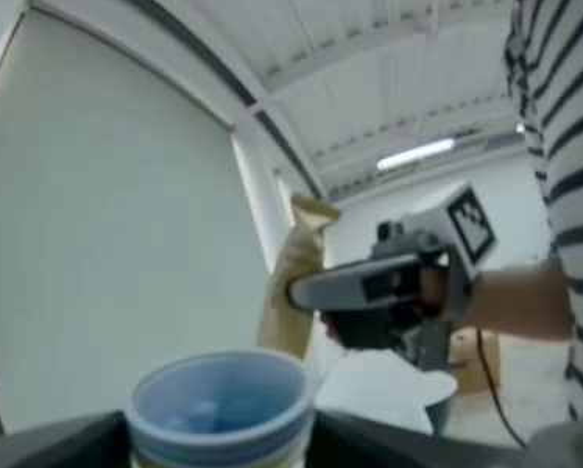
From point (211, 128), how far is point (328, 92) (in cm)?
137.9

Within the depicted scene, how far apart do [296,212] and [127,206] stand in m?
0.626

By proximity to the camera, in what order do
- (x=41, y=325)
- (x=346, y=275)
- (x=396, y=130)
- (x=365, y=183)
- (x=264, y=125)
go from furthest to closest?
(x=365, y=183) → (x=396, y=130) → (x=264, y=125) → (x=41, y=325) → (x=346, y=275)

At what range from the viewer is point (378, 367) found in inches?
51.52

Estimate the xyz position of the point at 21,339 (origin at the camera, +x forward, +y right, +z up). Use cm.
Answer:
(20.1, -45.5, -15.6)

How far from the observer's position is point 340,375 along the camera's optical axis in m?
1.244

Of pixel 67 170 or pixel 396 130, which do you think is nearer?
pixel 67 170

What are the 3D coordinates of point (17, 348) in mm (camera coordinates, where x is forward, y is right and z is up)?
(189, -453, -170)

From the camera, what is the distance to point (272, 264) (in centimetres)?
159.4

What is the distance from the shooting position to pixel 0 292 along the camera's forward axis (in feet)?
0.654

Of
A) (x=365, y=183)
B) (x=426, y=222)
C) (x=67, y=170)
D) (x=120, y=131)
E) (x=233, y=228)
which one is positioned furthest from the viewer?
(x=365, y=183)

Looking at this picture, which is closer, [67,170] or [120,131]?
[67,170]

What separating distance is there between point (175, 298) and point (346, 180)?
4.298 meters

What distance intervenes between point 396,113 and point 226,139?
7.589 ft

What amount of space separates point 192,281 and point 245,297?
38.5 cm

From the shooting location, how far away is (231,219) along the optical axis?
1.274 meters

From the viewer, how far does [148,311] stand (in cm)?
52.1

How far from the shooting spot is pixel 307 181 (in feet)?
12.477

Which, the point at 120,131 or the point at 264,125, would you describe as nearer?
the point at 120,131

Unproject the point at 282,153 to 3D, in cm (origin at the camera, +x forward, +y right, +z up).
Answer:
(267.1, -7.0, 88.0)

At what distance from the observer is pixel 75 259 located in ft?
1.244

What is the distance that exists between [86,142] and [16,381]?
0.665m

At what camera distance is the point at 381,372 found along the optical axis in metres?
1.233
